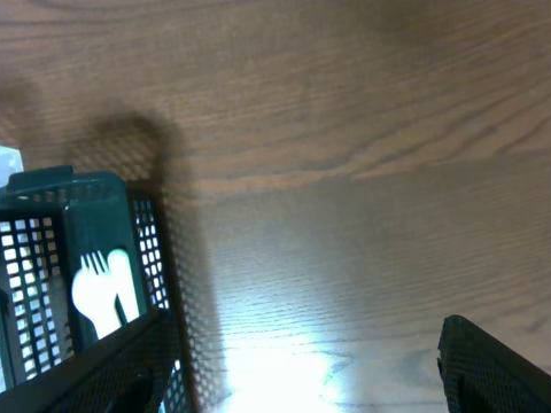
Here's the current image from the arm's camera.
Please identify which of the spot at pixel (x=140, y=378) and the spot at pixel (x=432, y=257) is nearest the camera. spot at pixel (x=140, y=378)
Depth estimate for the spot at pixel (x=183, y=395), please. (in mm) 379
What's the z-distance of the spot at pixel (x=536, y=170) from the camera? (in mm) 341
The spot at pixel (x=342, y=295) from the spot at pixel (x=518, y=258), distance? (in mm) 176
